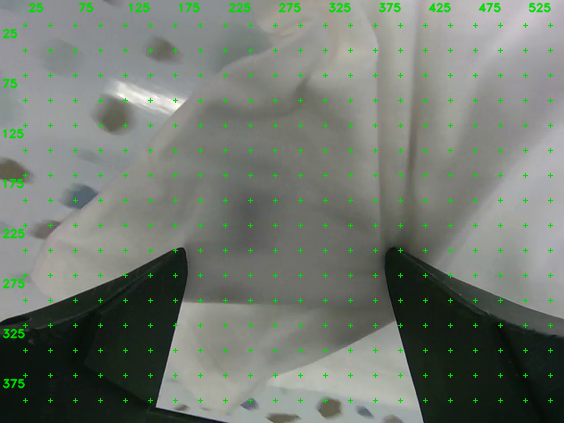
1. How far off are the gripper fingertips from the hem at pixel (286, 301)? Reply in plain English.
Straight-line range from the fingertips to the hem at pixel (286, 301): 1.0 in.
